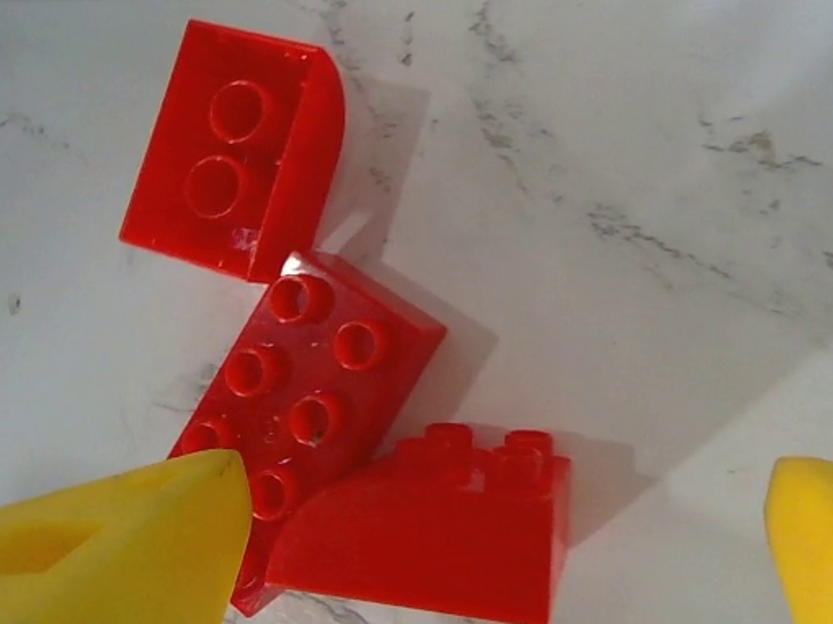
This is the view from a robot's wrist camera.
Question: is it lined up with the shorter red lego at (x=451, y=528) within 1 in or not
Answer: yes

